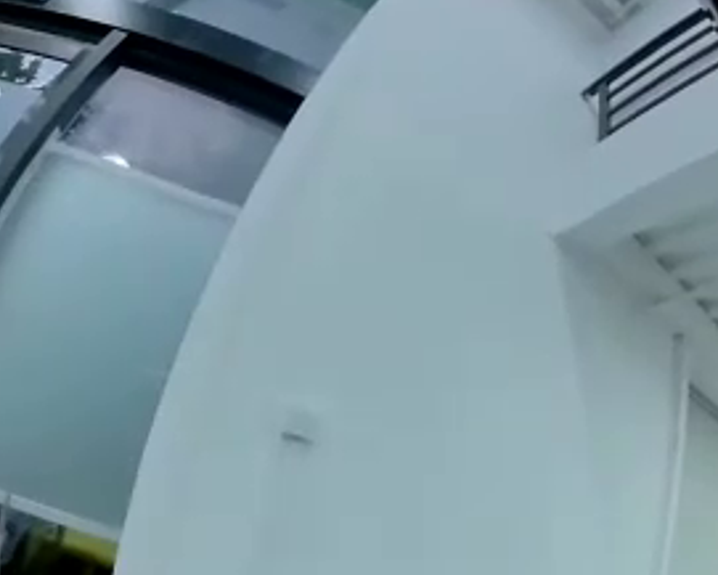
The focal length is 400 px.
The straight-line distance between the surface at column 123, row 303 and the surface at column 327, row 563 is 109.5 cm.
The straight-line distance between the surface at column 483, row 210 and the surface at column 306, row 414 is 104.0 cm.
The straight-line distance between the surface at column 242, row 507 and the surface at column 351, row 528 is 31.1 cm.
